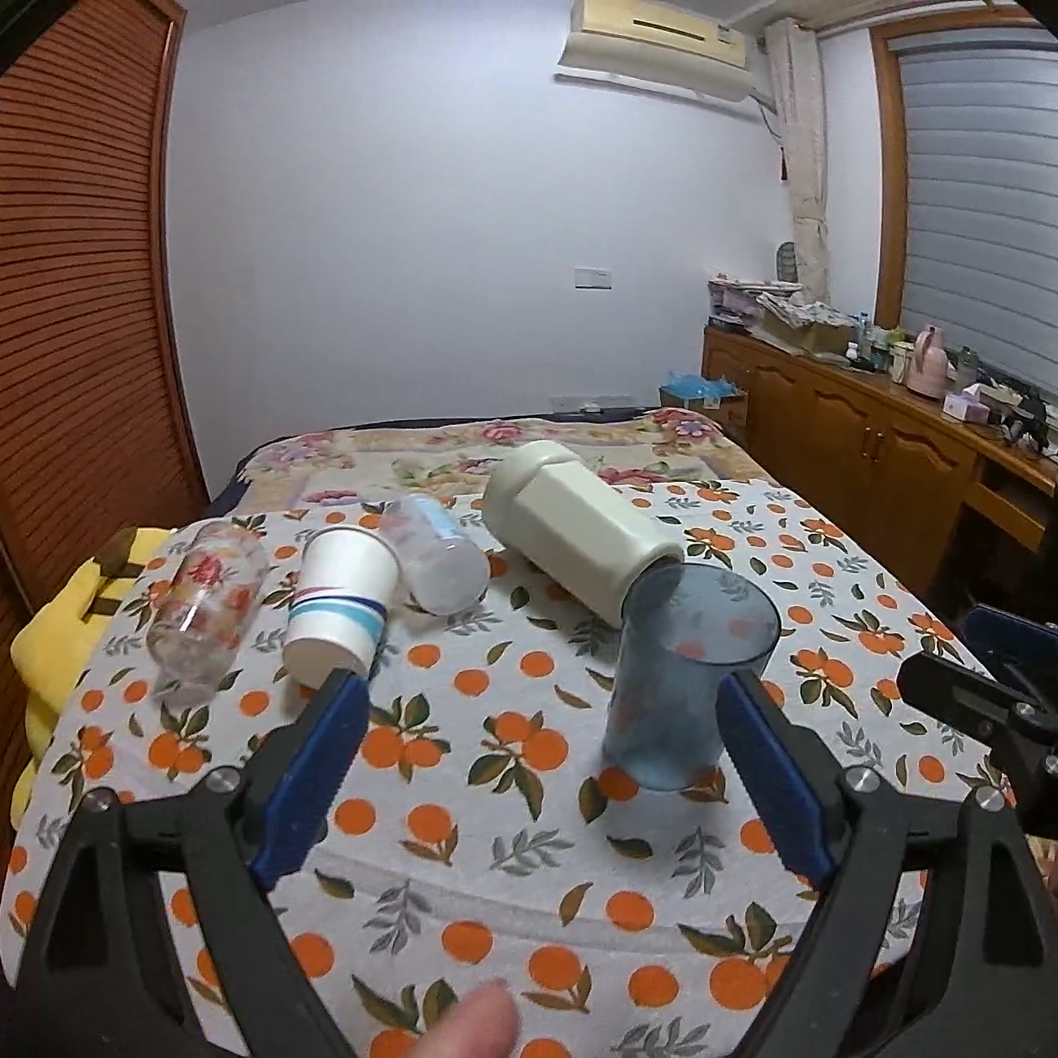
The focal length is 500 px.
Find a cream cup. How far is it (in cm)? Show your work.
Position in the image: (582, 533)
Endpoints: (543, 572), (608, 485)
Span in the image = √((608 − 543)² + (572 − 485)²) = 109 px
True span ≈ 7.3 cm
Distance = focal length × true span ÷ span in the image = 500 × 7.3 ÷ 109 = 33.5 cm
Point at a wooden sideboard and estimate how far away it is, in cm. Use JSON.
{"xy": [873, 439], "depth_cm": 132.4}
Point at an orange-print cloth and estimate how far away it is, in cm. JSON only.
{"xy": [517, 815], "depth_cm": 21.0}
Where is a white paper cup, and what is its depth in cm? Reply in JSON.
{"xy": [340, 603], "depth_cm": 25.7}
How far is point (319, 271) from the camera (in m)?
1.718
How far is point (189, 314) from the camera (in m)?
1.630
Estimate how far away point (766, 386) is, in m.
1.833
